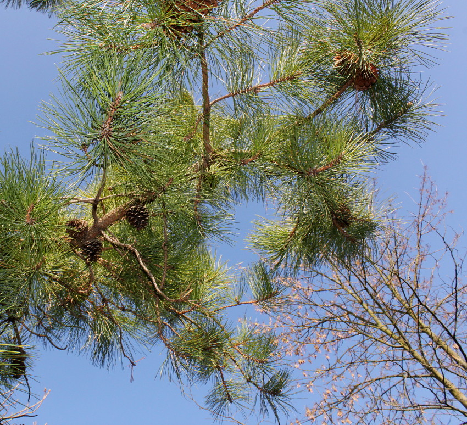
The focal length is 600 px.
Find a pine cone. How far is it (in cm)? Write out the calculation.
Position in the image: (356, 70)
Edges: (334, 56), (374, 83)
Apparent size = sqrt((374 - 334)^2 + (83 - 56)^2) = 48 px
Physical size: about 13.1 cm
Distance = focal length * physical size / apparent size = 600 * 13.1 / 48 = 163.8 cm
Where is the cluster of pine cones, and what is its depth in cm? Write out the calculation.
Position in the image: (96, 244)
Edges: (76, 241), (149, 213)
Apparent size = sqrt((149 - 76)^2 + (241 - 213)^2) = 78 px
Physical size: about 19.2 cm
Distance = focal length * physical size / apparent size = 600 * 19.2 / 78 = 147.7 cm
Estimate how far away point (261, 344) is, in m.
1.792
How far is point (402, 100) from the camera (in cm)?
171.4
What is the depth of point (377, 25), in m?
1.589
